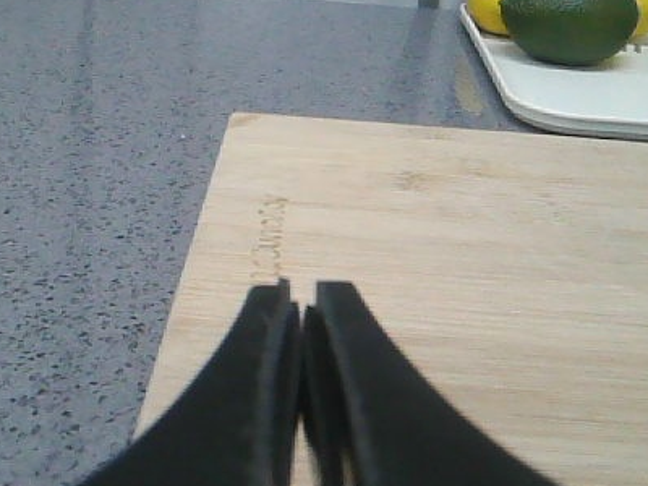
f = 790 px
What's the depth to the surface at column 499, row 34 (metres)? Leave out the unit.
Answer:
0.581
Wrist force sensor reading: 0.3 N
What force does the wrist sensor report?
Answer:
0.3 N
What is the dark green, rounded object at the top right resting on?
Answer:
It is resting on a white tray or board with rounded corners.
What distance separates the tray at column 592, row 91 from the camera (metres)? Leave out the unit.
Answer:
0.485
What's the 3D distance the surface at column 582, row 428 to the surface at column 196, row 127 (metres)? Leave out the unit.
Answer:
0.247
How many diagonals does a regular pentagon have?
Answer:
A regular pentagon has five diagonals.
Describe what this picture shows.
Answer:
A dark gripper reaches over a light wooden board on a speckled grey surface, with a white tray holding a dark green object and some yellow ones behind it.
How far does the tray at column 592, row 91 sit from the surface at column 49, row 294 (metres)? Leave out the unit.
Answer:
0.356
